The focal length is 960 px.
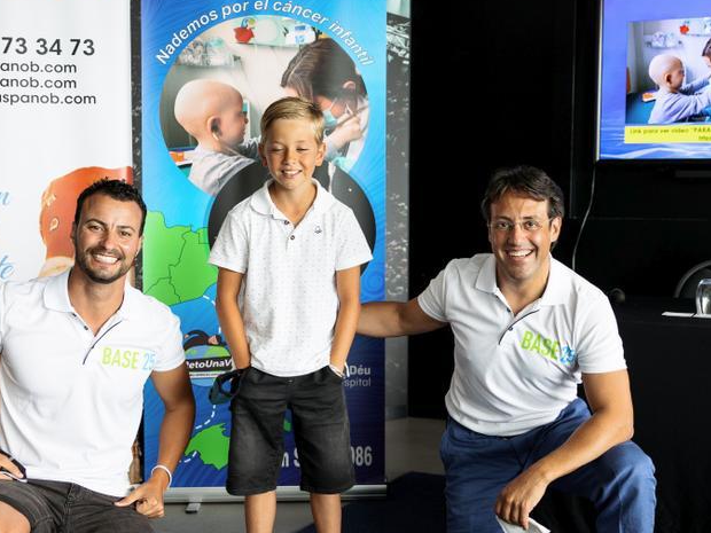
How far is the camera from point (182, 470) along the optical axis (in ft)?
11.6

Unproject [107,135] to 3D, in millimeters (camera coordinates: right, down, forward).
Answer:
(-865, -458, 3467)

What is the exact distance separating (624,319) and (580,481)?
1.92 ft

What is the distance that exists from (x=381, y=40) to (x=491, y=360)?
1436 mm

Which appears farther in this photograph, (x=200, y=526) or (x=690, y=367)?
(x=200, y=526)

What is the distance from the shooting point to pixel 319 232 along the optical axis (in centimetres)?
268

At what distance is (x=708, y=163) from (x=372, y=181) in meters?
1.40

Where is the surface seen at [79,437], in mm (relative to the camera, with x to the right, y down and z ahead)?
(-659, 411, 2372)

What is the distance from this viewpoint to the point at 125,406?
2412 millimetres

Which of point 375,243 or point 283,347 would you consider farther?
point 375,243

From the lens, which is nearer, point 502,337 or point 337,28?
point 502,337

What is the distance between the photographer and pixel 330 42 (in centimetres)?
345

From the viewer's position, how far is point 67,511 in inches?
91.4

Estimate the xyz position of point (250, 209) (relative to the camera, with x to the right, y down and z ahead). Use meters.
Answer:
(-0.29, -0.16, 2.68)

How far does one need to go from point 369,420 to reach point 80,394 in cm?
138

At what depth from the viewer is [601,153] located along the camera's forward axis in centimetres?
397

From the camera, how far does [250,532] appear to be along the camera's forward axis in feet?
8.55

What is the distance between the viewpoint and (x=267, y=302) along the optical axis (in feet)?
8.64

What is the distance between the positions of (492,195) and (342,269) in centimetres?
48

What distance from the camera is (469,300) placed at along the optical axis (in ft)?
8.43

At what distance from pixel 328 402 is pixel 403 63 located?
2.28m
